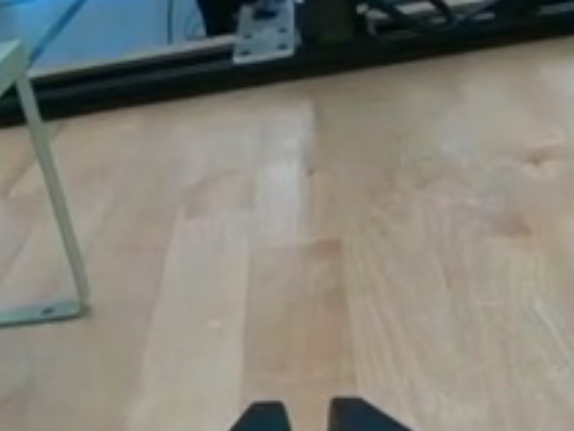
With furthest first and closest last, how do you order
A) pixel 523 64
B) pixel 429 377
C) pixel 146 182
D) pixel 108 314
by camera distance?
pixel 523 64 > pixel 146 182 > pixel 108 314 > pixel 429 377

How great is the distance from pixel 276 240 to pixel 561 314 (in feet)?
0.533

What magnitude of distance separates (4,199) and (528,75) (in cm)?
37.7

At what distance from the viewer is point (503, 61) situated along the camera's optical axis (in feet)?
2.261

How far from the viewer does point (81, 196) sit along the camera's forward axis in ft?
1.914

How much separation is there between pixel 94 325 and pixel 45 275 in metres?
0.070

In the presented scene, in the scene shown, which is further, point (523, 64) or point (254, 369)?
point (523, 64)

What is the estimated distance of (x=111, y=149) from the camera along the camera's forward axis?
0.655 m

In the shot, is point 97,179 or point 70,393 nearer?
point 70,393

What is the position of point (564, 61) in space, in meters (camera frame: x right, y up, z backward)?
(0.198, 0.110, -0.668)

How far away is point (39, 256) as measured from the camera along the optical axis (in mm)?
510

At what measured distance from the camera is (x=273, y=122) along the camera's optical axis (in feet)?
2.128

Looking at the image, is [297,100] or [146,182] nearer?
[146,182]

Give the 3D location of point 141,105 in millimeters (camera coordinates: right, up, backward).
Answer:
(-122, 90, -739)

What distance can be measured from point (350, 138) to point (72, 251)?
0.229 metres

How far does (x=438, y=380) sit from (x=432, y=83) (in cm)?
35.7

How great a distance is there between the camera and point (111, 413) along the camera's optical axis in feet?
1.202

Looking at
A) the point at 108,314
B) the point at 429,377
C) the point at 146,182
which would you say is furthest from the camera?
the point at 146,182

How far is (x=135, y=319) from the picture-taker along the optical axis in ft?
1.424

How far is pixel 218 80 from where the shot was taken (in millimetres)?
734

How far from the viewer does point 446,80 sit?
672mm

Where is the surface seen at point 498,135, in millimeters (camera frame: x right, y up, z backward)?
(128, 48, -564)

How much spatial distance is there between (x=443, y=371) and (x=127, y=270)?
0.195 m
